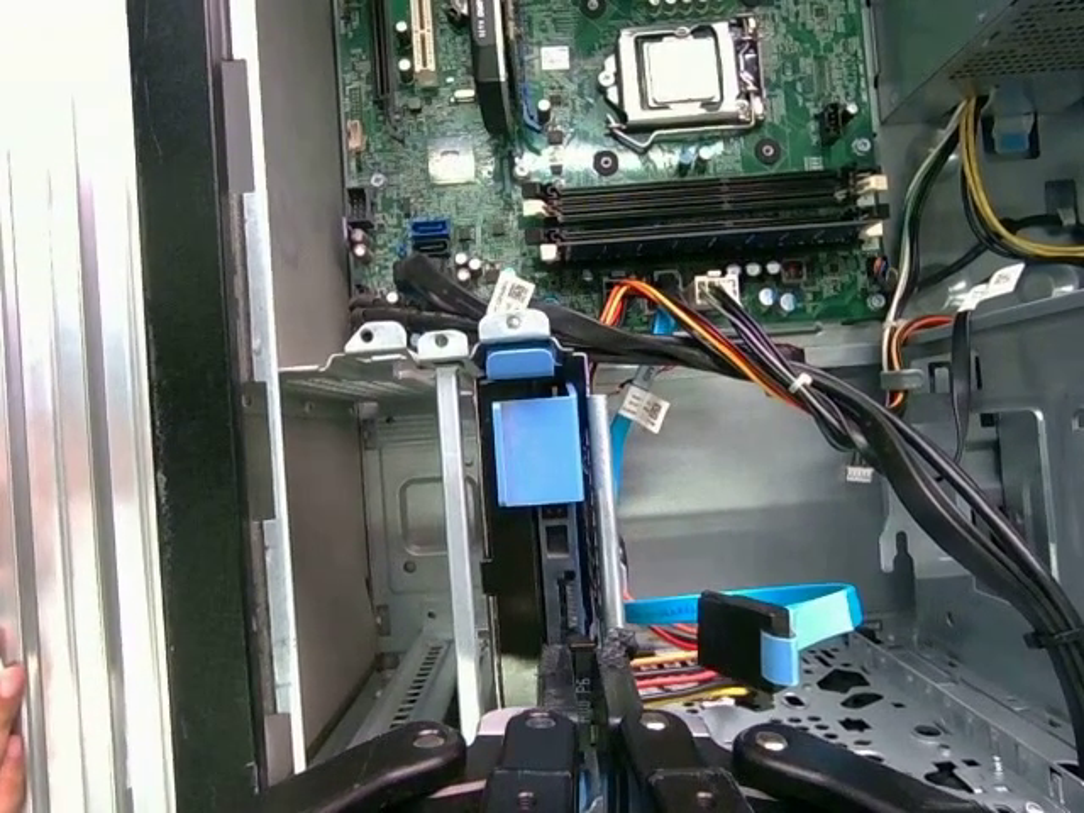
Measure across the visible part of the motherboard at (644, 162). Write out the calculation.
Actual size ≈ 24.5 cm
Opposite edges: (344, 162), (876, 162)
Size in pixels = 876 - 344 = 532 px
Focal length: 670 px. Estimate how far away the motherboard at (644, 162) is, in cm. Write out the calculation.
Depth = focal length * actual size / size in pixels = 670 * 24.5 / 532 = 30.9 cm
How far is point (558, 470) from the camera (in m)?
0.165
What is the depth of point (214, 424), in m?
0.148
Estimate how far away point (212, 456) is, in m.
0.148
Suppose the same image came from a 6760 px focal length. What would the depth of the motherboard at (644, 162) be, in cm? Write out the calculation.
Depth = focal length * actual size / size in pixels = 6760 * 24.5 / 532 = 311.3 cm
